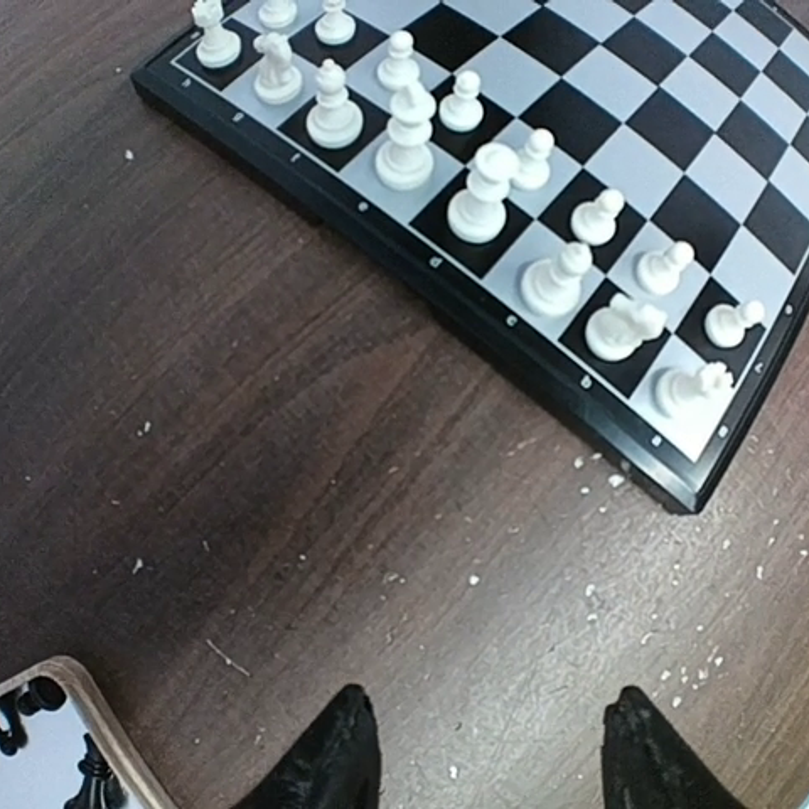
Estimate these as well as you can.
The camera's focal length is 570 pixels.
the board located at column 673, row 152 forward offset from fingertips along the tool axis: 16.9cm
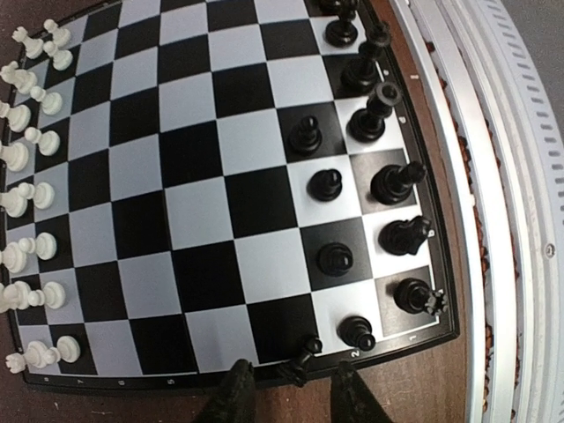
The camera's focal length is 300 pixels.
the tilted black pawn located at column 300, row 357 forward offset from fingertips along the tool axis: 2.7cm
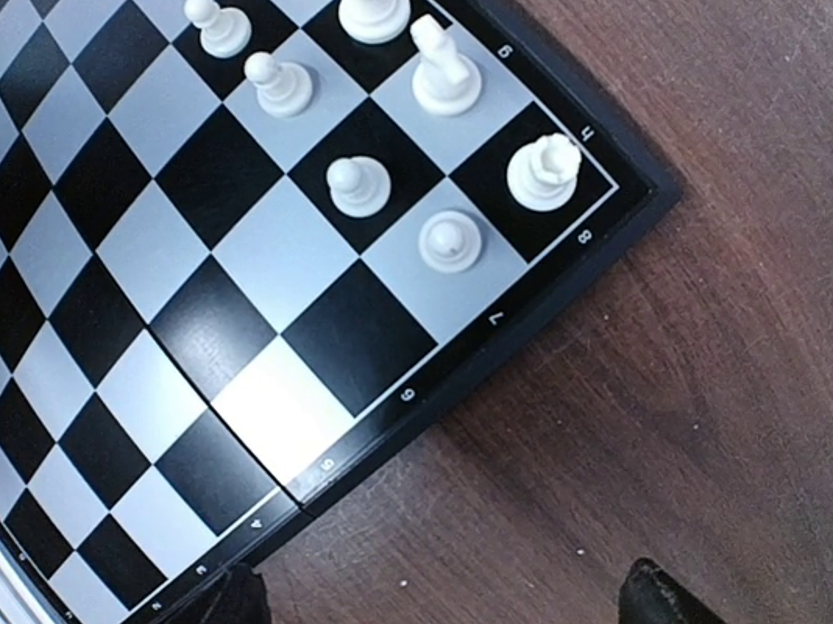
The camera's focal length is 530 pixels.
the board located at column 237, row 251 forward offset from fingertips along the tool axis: 7.4cm
